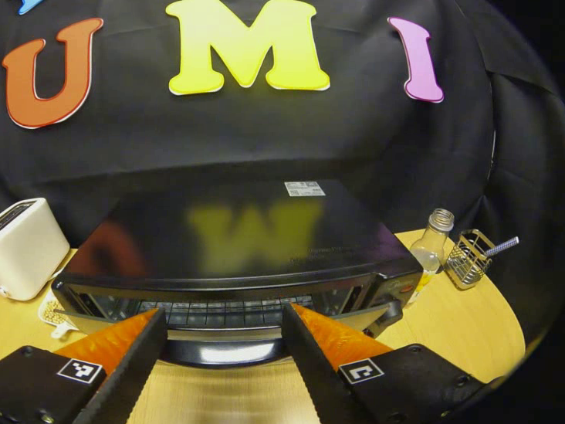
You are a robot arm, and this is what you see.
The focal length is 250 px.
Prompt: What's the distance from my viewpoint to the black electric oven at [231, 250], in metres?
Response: 0.193 m

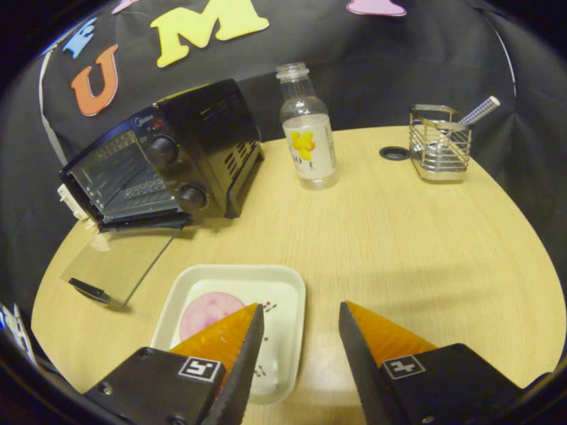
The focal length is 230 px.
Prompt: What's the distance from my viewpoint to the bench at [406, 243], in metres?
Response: 0.199 m

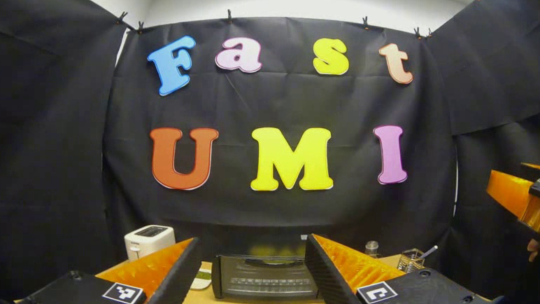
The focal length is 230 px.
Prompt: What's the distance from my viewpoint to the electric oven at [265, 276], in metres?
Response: 0.509 m

